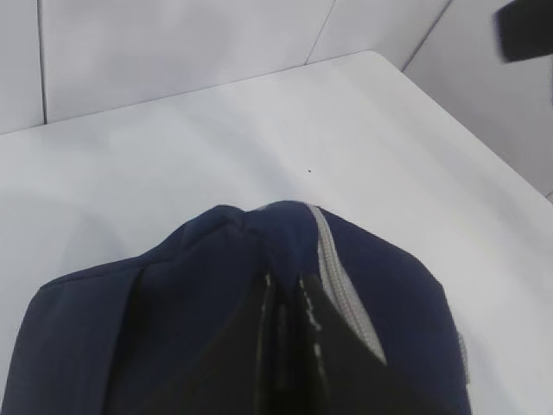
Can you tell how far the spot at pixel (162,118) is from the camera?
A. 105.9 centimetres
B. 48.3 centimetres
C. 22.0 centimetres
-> B
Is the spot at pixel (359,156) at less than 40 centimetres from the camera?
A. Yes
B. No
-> B
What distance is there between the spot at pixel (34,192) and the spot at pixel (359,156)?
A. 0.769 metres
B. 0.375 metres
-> B
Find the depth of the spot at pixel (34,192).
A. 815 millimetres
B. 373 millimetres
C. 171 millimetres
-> B
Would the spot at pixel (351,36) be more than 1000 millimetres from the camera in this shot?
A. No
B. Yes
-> A
